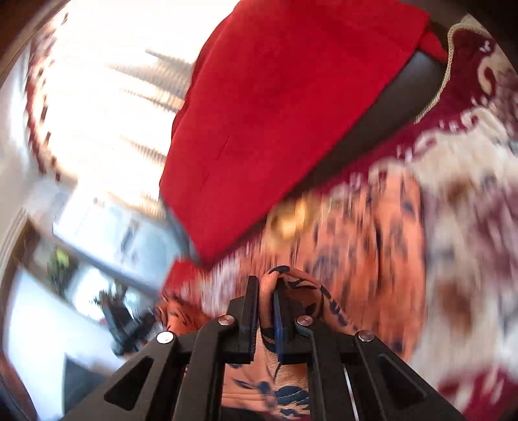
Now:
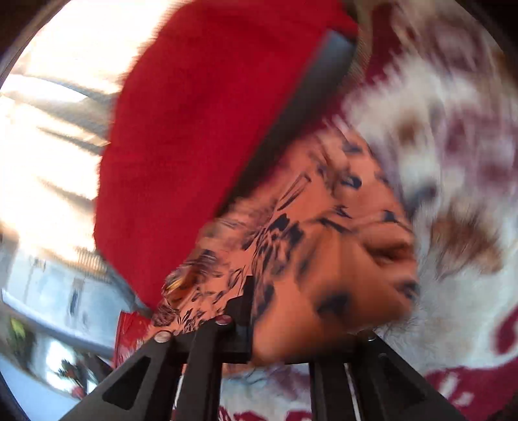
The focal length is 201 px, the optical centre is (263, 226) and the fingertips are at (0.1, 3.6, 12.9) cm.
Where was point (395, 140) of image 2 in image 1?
[445, 195]
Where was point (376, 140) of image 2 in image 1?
[429, 186]
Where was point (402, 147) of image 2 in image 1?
[448, 204]
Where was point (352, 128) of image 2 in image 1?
[413, 167]
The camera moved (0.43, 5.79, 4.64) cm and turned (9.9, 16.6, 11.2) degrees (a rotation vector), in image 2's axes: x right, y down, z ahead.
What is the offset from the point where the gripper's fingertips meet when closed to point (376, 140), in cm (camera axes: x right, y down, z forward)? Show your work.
Match in image 1: (429, 186)
Lens distortion: noticeable, but triangulation still works here
Without the rotation = (429, 186) rotated by (-9.9, -16.6, -11.2) degrees = (340, 204)
Shift in y = 204 - 140 = 64 px
Pixels from centre = 204 - 226 = -22 px
Depth = (focal length * move down - pixels from centre * move ahead) / shift = (201 * 5.79 - (-22) * 4.64) / 64 = (1163.79 - (-102.08)) / 64 = 1265.87 / 64 = 19.8 cm
Right of the camera ≈ 13.6 cm
Down from the camera ≈ -10.4 cm
Offset = (right, down, depth) - fingertips = (13.6, -10.4, 19.8) - (0.1, 3.6, 12.9) = (13.5, -14.0, 6.9) cm
If I closed now, would that point be between the fingertips? no
